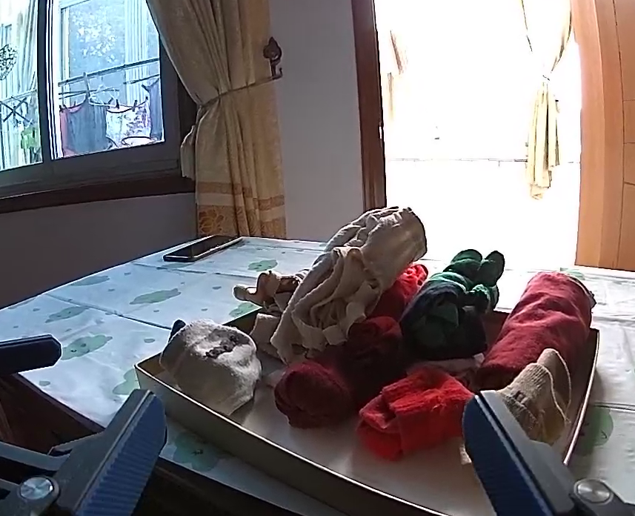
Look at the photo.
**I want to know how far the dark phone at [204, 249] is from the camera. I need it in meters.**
Roughly 0.921 m

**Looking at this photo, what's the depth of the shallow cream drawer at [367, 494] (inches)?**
Roughly 7.7 in

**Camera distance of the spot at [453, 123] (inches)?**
Roughly 113.3 in

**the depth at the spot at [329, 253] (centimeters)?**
Roughly 37.1 cm

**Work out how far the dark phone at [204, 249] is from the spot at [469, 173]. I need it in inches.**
Roughly 97.7 in

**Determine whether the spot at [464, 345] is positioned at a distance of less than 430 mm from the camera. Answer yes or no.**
Yes

